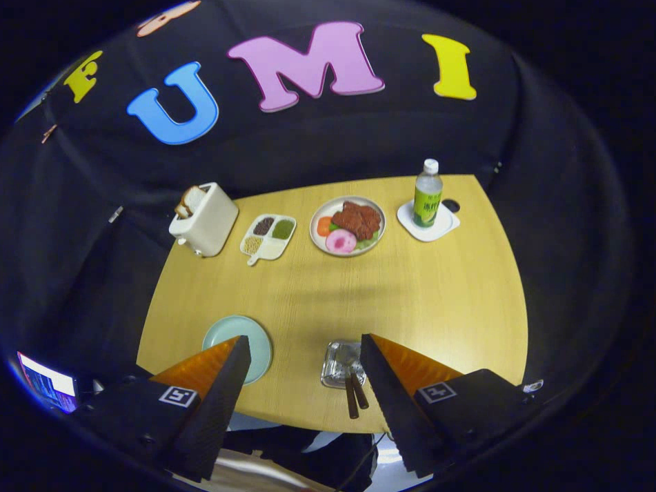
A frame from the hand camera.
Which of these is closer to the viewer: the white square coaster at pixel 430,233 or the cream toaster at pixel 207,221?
The white square coaster.

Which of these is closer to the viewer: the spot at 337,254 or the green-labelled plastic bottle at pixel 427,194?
The green-labelled plastic bottle at pixel 427,194.

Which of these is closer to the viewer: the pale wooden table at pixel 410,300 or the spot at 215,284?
The pale wooden table at pixel 410,300.

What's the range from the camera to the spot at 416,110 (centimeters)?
~51.7 centimeters.

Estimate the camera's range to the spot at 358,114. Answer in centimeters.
~55.3 centimeters.

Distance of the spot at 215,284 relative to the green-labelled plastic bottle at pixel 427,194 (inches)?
~24.5 inches.

